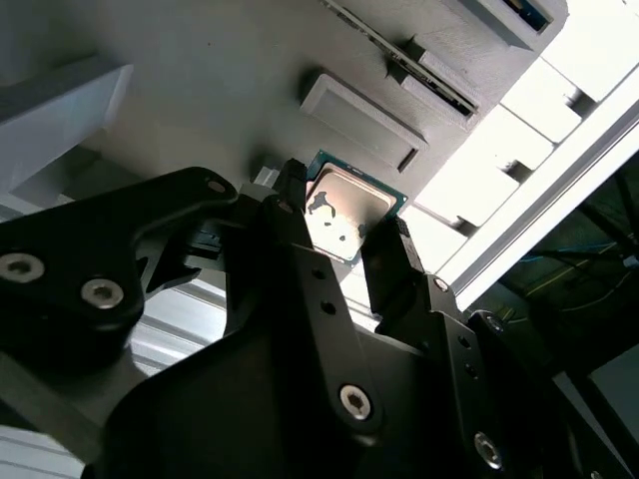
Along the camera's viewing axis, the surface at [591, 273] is 129.2 centimeters out.
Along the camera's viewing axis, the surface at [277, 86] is 17.0 centimeters out.
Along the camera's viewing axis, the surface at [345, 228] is 15.0 centimeters out.
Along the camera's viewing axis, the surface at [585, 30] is 16.8 centimeters out.
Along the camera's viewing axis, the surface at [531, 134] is 19.3 centimeters out.
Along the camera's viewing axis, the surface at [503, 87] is 17.1 centimeters out.
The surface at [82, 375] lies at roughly 6.1 centimeters from the camera.
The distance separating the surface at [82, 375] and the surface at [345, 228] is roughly 10.4 centimeters.
